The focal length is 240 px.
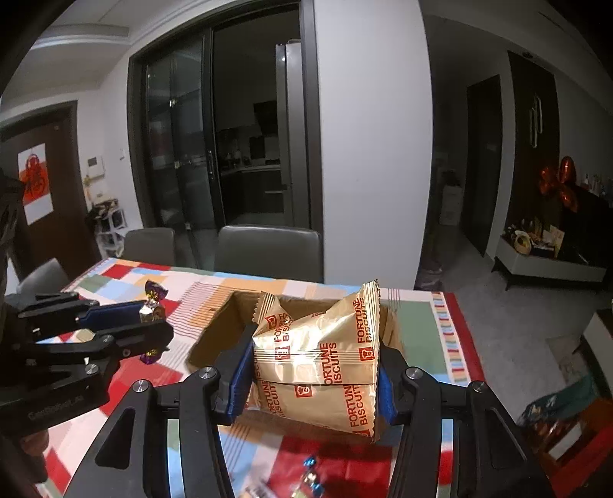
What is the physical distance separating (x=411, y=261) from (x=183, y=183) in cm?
170.1

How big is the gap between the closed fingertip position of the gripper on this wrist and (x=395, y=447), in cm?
28.0

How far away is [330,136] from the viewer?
1.113 meters

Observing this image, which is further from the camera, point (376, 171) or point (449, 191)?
point (449, 191)

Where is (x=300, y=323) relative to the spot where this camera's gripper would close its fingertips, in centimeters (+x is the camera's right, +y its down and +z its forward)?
(-0.5, -0.9, -2.4)

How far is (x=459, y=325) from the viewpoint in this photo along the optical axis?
443mm

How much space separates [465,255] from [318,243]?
7.670ft

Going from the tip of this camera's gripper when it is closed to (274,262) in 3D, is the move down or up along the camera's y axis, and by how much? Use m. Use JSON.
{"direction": "up", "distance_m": 0.039}

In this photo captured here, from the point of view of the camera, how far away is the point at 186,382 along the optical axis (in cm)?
6.8

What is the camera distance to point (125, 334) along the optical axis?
0.098 meters

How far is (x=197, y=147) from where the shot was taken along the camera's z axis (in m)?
1.383

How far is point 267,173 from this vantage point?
321.7 centimetres

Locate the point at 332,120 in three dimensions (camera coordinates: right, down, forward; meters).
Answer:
(0.118, -0.748, 1.068)

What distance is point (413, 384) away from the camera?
6.7 cm

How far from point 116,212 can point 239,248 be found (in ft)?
5.981

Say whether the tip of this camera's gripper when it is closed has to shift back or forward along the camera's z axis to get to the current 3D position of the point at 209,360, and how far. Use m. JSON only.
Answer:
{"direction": "forward", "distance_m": 0.140}

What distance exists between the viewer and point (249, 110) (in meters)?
2.945

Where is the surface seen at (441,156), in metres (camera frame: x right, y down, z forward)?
(1.917, -1.579, 2.818)

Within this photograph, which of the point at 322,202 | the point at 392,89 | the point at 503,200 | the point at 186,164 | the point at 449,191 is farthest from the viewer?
the point at 449,191

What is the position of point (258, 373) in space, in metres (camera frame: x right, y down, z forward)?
(-0.023, 0.049, 0.096)

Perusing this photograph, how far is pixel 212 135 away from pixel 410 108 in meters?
1.220

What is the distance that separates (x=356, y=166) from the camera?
1.164m

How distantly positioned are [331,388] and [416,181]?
128.1cm

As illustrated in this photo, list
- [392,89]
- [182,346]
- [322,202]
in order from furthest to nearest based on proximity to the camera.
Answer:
[322,202] > [392,89] > [182,346]

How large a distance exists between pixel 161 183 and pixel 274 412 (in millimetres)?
2053

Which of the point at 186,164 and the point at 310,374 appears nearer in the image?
the point at 310,374

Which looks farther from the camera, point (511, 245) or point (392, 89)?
point (511, 245)
